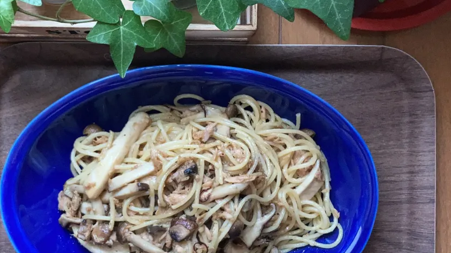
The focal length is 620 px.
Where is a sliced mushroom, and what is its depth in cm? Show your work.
Position in the image: (115, 154)
Edges: (87, 195), (145, 113)
Apparent size = √((145 − 87)² + (195 − 113)²) = 100 px
Real size ≈ 7.0 cm
Distance = focal length × real size / apparent size = 620 × 7.0 / 100 = 43.4 cm
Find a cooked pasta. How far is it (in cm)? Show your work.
Position in the image: (199, 194)
Edges: (58, 200), (329, 185)
Apparent size = √((329 − 58)² + (200 − 185)²) = 271 px
Real size ≈ 18.8 cm
Distance = focal length × real size / apparent size = 620 × 18.8 / 271 = 43.0 cm
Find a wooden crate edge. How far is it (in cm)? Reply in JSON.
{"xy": [82, 28], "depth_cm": 40.3}
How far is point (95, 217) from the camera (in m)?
0.427
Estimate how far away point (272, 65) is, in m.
0.436
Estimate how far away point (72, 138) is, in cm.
44.3
